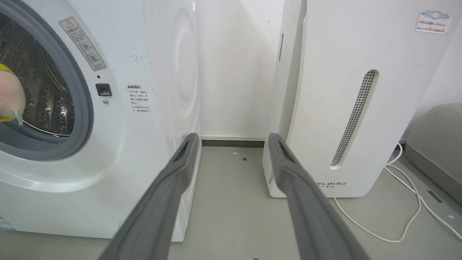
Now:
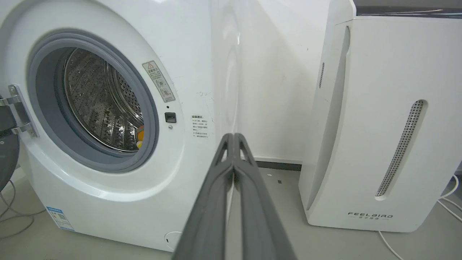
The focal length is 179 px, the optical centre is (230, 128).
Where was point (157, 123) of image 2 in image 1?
[88, 97]
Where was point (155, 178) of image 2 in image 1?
[98, 163]
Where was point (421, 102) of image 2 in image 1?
[372, 72]
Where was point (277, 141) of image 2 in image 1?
[241, 119]
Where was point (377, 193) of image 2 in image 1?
[332, 163]
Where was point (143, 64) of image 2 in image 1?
[60, 22]
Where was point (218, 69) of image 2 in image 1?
[156, 29]
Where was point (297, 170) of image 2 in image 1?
[261, 147]
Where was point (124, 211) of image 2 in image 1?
[67, 202]
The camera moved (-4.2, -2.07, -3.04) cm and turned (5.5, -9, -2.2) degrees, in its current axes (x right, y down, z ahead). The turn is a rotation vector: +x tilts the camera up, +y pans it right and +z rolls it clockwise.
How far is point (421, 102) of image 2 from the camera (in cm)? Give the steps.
Same point in image 1: (372, 72)
Lens distortion: too large to triangulate
Depth by eye ≈ 41.2 cm
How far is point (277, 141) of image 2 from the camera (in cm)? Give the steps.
Same point in image 1: (241, 119)
Lens distortion: small
Corrected for the turn = (241, 119) rotated by (-5.5, 9, 2.2) degrees = (270, 137)
Parallax in x = 270 − 277 = -7 px, too small to triangulate
Depth by eye ≈ 92.0 cm
